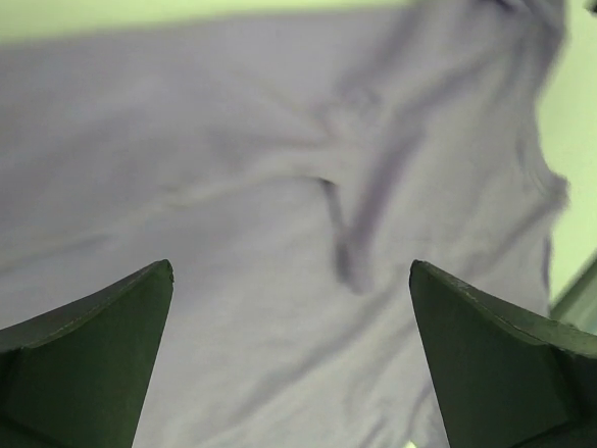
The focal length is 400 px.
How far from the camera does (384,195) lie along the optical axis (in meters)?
0.285

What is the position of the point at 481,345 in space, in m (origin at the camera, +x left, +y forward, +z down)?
(-0.043, 0.093, 0.028)

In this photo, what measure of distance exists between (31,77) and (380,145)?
0.661 feet

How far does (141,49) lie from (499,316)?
0.613ft

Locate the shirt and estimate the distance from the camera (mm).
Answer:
[271, 156], 234 mm

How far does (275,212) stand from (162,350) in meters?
0.104

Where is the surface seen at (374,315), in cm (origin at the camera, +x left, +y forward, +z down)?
(-5.8, 30.8, 7.1)

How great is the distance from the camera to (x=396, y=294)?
31.7 centimetres

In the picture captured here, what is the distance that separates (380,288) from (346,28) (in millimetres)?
183

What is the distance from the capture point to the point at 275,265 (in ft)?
0.827

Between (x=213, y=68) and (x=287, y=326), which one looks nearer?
(x=213, y=68)

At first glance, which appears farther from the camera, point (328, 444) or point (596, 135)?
point (596, 135)

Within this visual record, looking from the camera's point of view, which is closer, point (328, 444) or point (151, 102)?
point (151, 102)

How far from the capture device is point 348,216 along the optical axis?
273mm

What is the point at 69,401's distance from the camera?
81 mm

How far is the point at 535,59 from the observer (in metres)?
0.335

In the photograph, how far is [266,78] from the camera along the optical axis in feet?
0.726

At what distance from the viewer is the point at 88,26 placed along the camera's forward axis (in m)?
0.175
